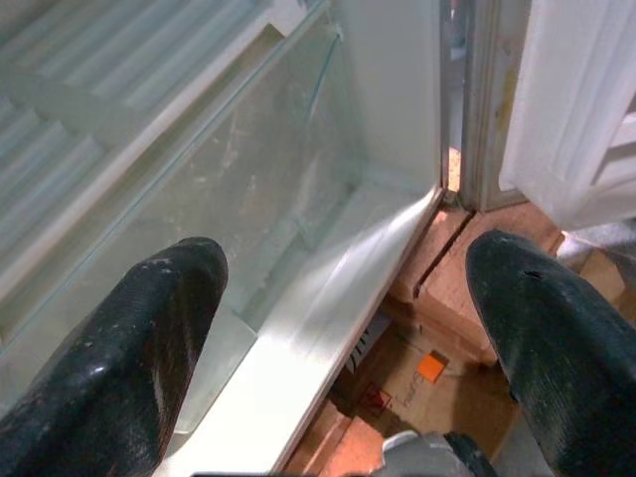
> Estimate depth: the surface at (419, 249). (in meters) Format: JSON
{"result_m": 0.471}
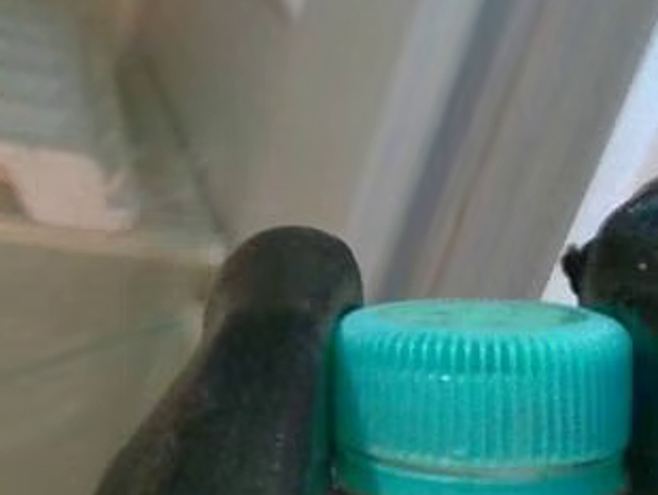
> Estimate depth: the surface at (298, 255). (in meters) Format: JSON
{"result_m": 0.086}
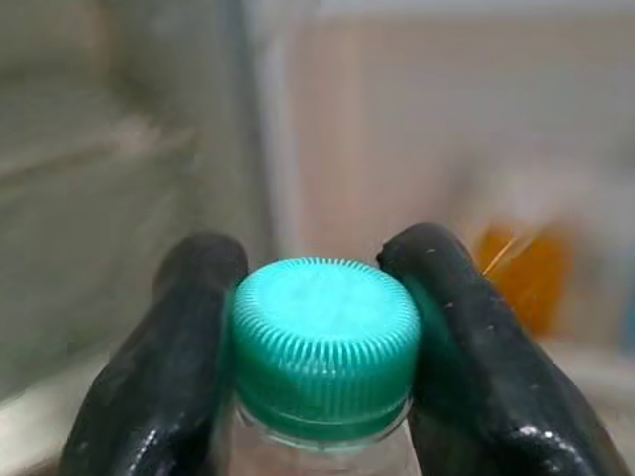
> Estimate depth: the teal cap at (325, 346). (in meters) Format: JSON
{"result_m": 0.074}
